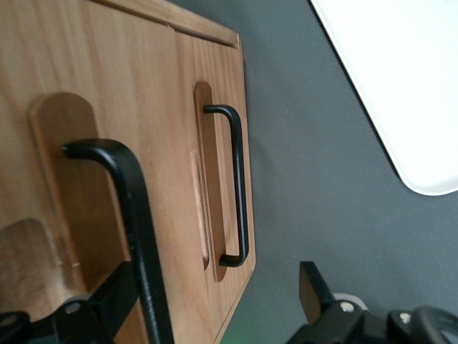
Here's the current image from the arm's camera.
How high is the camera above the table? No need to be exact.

365 millimeters

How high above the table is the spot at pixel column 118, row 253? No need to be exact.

269 millimeters

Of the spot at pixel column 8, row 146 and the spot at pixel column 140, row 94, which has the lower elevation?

the spot at pixel column 140, row 94

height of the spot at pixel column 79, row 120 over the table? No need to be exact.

271 millimeters

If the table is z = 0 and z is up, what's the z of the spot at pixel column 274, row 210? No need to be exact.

0 millimeters

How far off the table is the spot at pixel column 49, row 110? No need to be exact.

284 millimeters

